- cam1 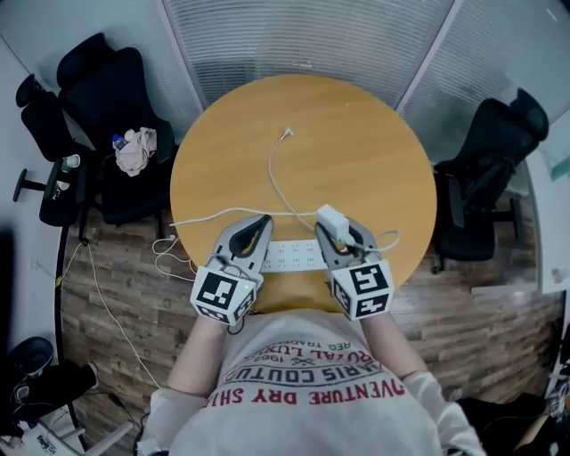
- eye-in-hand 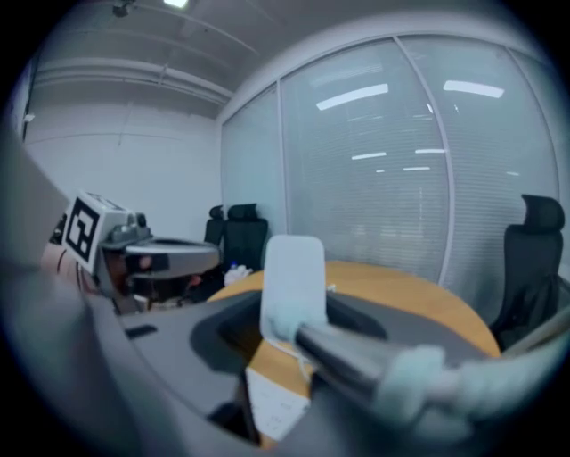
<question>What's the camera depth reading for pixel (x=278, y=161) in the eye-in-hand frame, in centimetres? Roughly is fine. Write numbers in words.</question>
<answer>one hundred seven centimetres</answer>
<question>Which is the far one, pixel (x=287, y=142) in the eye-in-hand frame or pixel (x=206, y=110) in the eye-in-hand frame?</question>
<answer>pixel (x=206, y=110) in the eye-in-hand frame</answer>
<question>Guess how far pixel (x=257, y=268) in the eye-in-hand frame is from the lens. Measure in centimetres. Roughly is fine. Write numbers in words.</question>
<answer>one hundred fourteen centimetres</answer>
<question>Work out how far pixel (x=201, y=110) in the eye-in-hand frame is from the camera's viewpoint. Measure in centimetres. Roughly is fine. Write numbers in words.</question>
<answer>one hundred fifty-two centimetres</answer>
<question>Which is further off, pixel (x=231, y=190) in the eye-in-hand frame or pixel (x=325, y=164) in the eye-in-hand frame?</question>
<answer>pixel (x=231, y=190) in the eye-in-hand frame</answer>
